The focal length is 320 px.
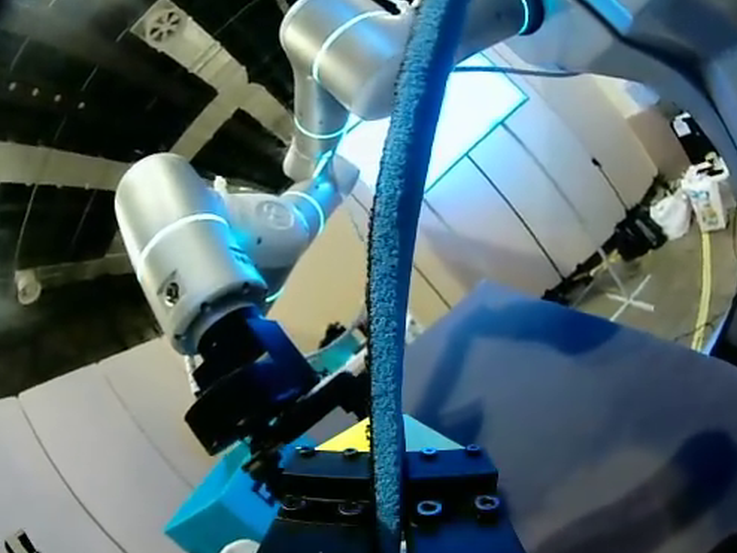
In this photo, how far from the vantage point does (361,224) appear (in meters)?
2.377

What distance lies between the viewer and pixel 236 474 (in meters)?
0.469

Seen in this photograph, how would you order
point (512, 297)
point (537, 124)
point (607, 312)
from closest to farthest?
point (512, 297) → point (607, 312) → point (537, 124)

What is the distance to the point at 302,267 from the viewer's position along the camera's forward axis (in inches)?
100.62

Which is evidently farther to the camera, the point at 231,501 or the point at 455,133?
the point at 455,133

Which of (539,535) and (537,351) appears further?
(537,351)

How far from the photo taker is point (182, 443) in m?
1.762

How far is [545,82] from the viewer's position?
1810 mm

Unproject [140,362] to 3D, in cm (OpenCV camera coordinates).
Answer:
(-182.0, 64.1, 195.6)

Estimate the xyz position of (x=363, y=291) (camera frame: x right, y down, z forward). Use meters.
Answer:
(-0.041, 0.117, 2.486)

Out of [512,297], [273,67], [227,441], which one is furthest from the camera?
[273,67]

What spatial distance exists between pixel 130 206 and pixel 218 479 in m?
0.818

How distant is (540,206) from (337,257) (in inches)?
62.11

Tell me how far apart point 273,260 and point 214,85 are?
410.5 cm

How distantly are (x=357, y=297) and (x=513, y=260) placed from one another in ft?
4.049

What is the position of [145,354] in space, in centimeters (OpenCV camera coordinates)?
(-184.2, 59.2, 205.7)

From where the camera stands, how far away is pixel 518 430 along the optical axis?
0.992 ft

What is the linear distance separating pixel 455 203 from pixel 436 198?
0.139 meters

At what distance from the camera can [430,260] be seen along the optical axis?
2.221 metres

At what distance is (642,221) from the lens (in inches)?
58.78

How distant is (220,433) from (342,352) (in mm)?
1904

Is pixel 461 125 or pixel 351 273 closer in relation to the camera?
pixel 461 125

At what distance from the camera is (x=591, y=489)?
0.161m
